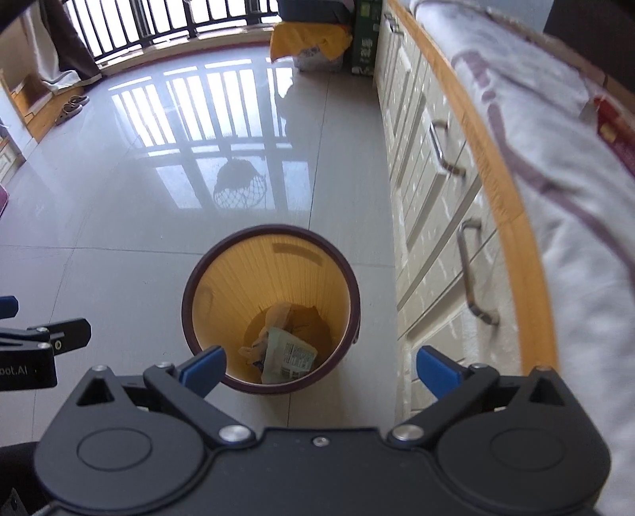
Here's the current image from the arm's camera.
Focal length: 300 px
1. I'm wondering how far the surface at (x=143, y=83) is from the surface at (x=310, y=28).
~109.2 cm
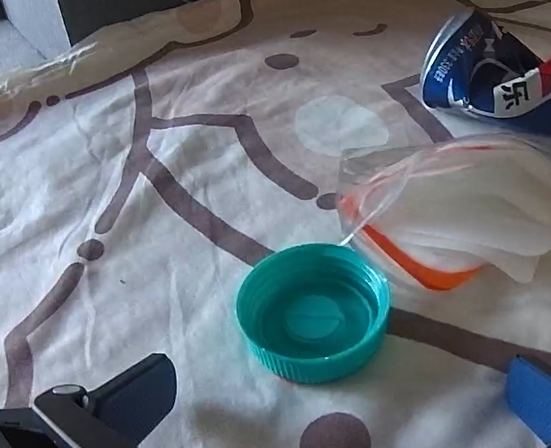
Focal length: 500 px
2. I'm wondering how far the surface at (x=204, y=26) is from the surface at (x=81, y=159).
~19.9 cm
